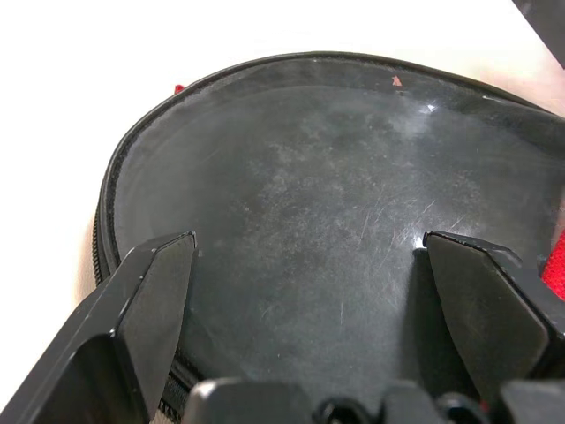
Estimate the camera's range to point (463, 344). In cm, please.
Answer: 7.9 cm
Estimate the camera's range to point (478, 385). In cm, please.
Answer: 7.4 cm
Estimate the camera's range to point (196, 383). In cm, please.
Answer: 8.1 cm
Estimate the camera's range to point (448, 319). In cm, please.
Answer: 8.6 cm
